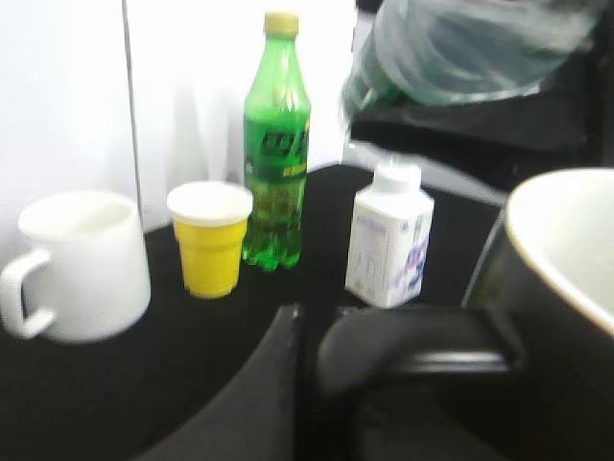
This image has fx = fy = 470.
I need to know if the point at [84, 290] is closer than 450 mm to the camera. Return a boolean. true
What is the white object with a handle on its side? It is a mug.
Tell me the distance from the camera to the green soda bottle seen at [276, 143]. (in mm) 406 mm
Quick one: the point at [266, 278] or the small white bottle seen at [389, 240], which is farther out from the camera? the point at [266, 278]
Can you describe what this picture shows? A dark gripper reaches over a black surface holding a white mug, a yellow cup with a pale lid, a green soda bottle and a small white bottle, with a pale rounded object at the right edge and a translucent one above.
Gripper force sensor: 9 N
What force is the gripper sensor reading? 9 N
